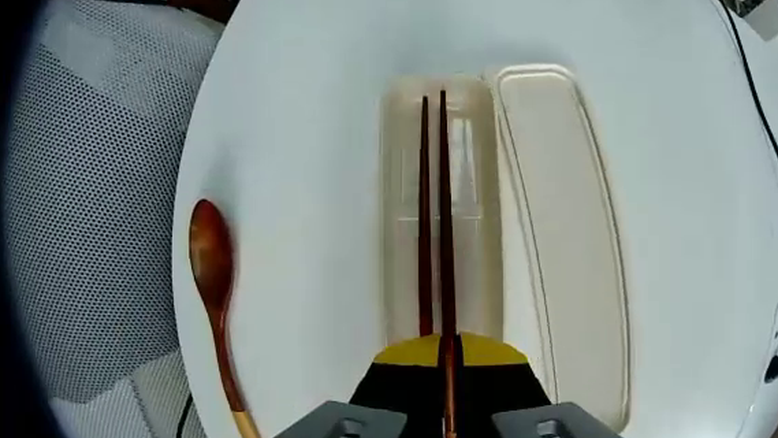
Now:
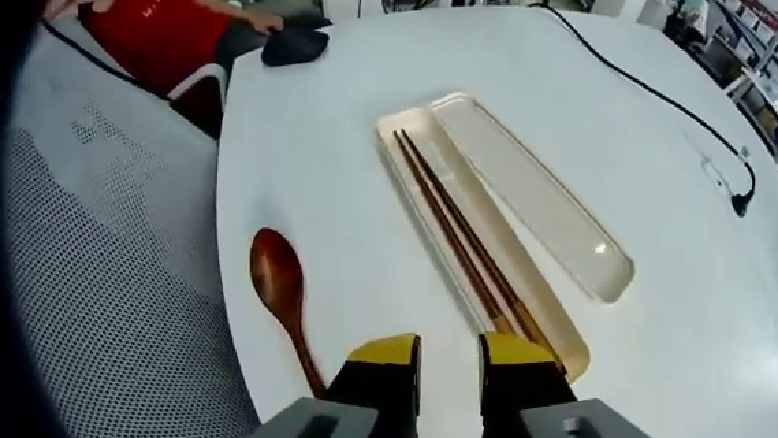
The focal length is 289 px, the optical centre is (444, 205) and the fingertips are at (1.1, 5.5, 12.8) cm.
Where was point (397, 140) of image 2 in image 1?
[423, 112]
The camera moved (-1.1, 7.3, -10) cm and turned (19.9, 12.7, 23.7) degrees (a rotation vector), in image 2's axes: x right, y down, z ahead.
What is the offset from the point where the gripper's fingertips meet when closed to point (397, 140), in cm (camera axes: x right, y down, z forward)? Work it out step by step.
Match in image 1: (423, 112)
Lens distortion: small
With the camera's turn undone = (423, 112) rotated by (-19.9, -12.7, -23.7) degrees = (344, 241)
Parallax in y = 241 − 140 = 101 px
Pixels from centre = 241 − 205 = 36 px
Depth = (focal length × move down − pixels from centre × move ahead) ÷ parallax = (289 × 7.3 − 36 × (-10)) ÷ 101 = (2109.7 − (-360)) ÷ 101 = 2469.7 ÷ 101 = 24.5 cm
Right of the camera ≈ -4.1 cm
Down from the camera ≈ -5.7 cm
From the fingertips = (right, down, depth) − fingertips = (-4.1, -5.7, 24.5) − (1.1, 5.5, 12.8) = (-5.2, -11.2, 11.7) cm
Would the fingertips close on that exact spot? no
